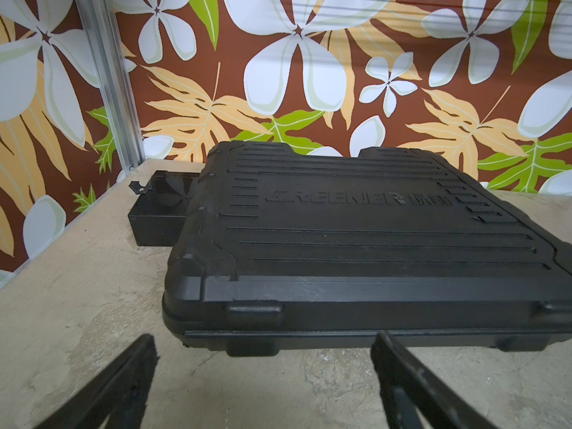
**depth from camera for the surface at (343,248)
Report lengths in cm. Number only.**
20.3

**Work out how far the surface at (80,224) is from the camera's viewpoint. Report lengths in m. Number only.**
0.297

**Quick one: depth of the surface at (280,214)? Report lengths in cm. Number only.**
23.0

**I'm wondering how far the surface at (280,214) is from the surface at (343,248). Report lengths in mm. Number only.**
65

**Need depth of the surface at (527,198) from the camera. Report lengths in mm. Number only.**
492

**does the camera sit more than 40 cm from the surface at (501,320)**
No

